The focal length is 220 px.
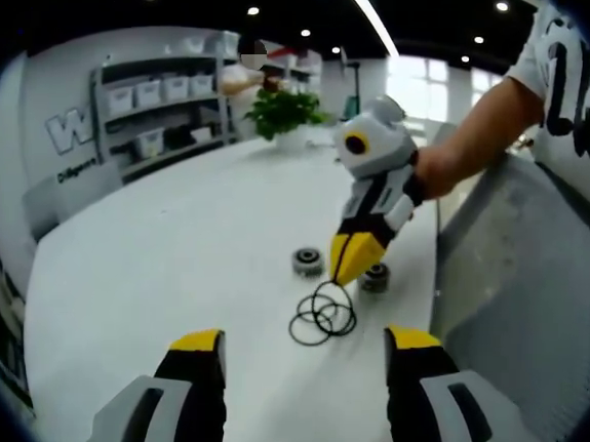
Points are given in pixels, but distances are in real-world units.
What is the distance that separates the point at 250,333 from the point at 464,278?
28.0 centimetres

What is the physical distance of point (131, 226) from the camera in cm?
43.4

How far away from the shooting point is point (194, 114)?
245.9cm

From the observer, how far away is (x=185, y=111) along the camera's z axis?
233.2 cm

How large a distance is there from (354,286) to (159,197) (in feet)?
2.046

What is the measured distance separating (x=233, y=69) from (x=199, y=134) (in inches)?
45.37

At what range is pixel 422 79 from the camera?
3.490 meters

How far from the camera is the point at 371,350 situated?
0.567 feet

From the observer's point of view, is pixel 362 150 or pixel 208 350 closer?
pixel 208 350

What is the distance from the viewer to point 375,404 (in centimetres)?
12.3

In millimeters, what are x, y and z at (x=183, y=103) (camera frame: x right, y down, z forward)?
(-1218, -1292, 1892)

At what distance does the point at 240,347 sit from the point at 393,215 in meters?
0.191

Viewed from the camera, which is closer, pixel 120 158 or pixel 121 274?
pixel 121 274

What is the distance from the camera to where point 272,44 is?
3.157m

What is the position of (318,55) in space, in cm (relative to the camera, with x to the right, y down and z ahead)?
(50.1, -376.5, 388.9)

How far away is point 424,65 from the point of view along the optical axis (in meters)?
3.308
